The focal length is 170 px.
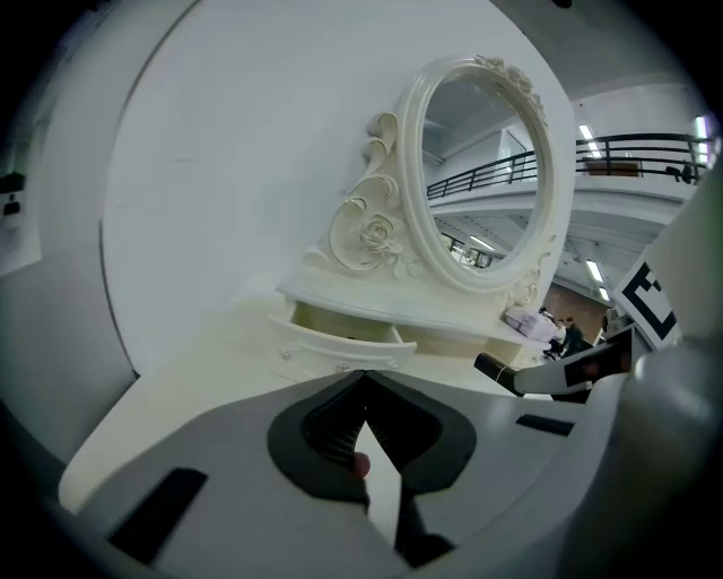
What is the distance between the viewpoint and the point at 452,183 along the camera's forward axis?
4.83 metres

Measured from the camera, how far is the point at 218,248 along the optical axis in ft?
1.00

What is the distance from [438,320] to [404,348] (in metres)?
0.10

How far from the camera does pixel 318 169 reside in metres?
0.29

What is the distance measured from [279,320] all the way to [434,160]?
692.6 centimetres

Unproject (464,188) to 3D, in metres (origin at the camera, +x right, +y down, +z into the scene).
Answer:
(3.046, -3.026, 4.273)

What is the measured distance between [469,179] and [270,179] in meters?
5.87

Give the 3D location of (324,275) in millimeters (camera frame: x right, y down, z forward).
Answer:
(-71, -24, 305)

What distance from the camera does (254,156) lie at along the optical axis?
0.26 metres

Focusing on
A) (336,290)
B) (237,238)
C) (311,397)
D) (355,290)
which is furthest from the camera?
(237,238)

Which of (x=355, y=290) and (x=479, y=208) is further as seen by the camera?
(x=479, y=208)

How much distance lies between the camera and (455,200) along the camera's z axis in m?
4.27

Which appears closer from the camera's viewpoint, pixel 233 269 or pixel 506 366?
pixel 506 366

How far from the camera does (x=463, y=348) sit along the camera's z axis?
0.39 m

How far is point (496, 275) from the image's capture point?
37.7cm

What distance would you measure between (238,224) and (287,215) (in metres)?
0.11

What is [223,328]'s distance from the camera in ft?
0.67
